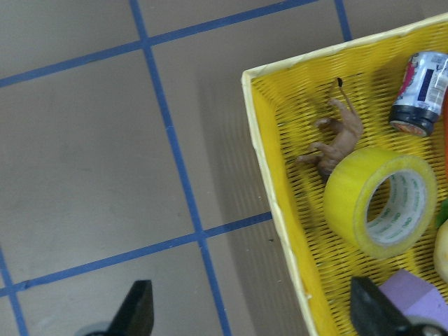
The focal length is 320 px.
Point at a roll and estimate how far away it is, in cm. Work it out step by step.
Position in the image: (386, 236)
Opposite edges: (335, 168), (426, 227)
Size in the image = √((426 − 335)² + (227 − 168)²) = 108 px
Actual size ≈ 11.9 cm
Distance from the camera = focal length × actual size / size in the image = 320 × 11.9 / 108 = 35.3 cm
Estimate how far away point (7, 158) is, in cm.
38.1
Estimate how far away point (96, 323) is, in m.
0.40
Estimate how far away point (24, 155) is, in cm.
38.1
